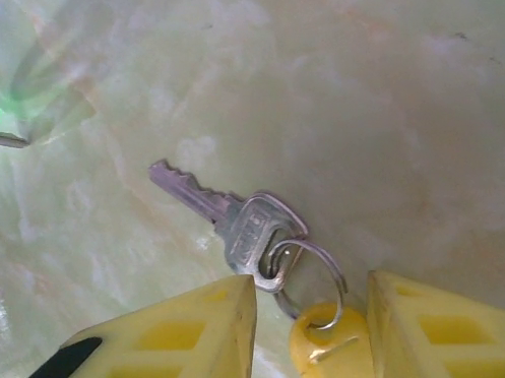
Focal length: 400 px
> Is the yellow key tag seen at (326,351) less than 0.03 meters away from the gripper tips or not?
Yes.
